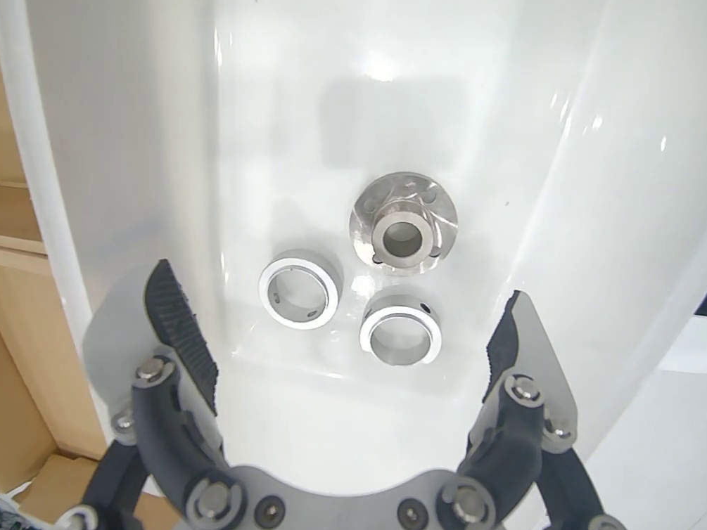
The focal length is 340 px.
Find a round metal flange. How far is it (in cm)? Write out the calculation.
Location: (403, 223)
Opposite edges: (357, 199), (450, 247)
Size in pixels = √((450 − 357)² + (247 − 199)²) = 105 px
Physical size ≈ 5.3 cm
Distance from the camera = focal length × physical size ÷ size in pixels = 340 × 5.3 ÷ 105 = 17.2 cm
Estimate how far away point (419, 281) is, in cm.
19.5
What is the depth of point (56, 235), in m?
0.11
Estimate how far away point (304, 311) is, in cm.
21.5
